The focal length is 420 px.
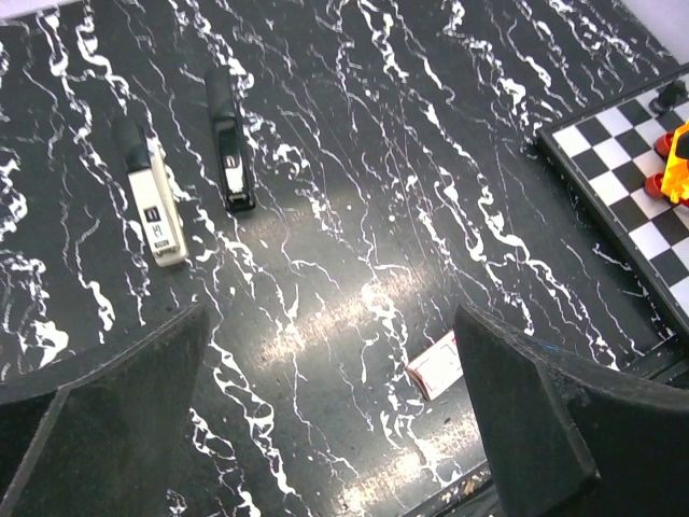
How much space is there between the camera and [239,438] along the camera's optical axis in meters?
0.383

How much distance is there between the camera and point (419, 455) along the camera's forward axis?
39.2cm

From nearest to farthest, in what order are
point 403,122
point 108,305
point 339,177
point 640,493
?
point 640,493, point 108,305, point 339,177, point 403,122

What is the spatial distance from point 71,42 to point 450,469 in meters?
0.646

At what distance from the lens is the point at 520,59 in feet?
1.871

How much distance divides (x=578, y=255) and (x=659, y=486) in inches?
18.83

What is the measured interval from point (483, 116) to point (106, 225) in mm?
462

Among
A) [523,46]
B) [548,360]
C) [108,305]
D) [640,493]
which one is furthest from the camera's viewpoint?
[523,46]

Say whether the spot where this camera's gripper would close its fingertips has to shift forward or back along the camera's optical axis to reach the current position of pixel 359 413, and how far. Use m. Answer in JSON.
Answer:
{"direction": "forward", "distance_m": 0.251}

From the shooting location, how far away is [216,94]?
44.1 cm

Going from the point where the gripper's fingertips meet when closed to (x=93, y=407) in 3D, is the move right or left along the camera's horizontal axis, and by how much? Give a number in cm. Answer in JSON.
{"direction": "left", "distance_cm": 4.4}

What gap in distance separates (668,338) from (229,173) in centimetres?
50.2

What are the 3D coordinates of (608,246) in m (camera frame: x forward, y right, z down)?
(0.485, 0.316, -0.018)

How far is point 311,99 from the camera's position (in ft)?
1.694

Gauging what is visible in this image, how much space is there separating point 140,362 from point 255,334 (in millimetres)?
323

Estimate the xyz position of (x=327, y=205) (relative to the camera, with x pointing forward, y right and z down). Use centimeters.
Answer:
(47.0, -1.0, -6.3)

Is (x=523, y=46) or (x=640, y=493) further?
(x=523, y=46)

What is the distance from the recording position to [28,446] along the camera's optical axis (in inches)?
2.46

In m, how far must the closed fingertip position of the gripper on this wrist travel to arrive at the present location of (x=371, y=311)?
0.290

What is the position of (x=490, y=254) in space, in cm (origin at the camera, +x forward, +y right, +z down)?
(46.8, 17.1, -0.8)

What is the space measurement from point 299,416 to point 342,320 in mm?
101

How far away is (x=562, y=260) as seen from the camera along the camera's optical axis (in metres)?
0.474

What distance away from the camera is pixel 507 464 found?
106 mm

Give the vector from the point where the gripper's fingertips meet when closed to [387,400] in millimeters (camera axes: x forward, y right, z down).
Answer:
(257, 51, 115)

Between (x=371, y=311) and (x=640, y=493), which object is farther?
(x=371, y=311)

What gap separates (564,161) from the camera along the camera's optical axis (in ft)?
1.619

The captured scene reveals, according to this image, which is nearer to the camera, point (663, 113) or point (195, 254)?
point (195, 254)
